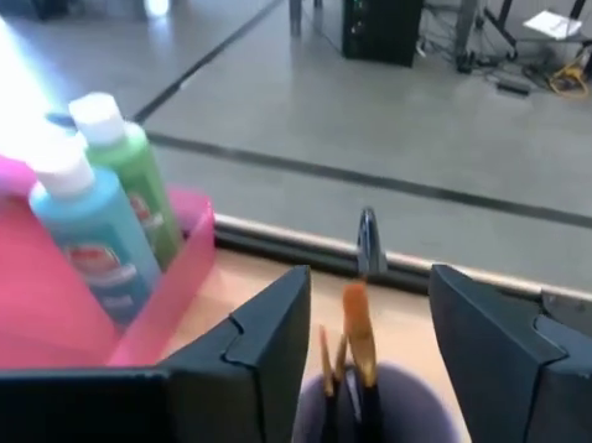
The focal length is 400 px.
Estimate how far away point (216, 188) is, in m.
1.719
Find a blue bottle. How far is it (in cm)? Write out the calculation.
Position in the image: (79, 206)
Edge pixels: (64, 254), (130, 206)
Size in the image = sqrt((130 - 64)^2 + (254 - 206)^2) = 82 px
Actual size ≈ 5.0 cm
Distance from the camera = focal length * actual size / size in the image = 400 * 5.0 / 82 = 24.4 cm
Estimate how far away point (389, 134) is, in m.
2.049
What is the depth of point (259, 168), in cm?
181.6
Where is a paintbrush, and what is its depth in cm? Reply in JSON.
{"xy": [358, 327], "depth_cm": 16.6}
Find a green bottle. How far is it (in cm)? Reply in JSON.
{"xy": [118, 151], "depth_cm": 27.0}
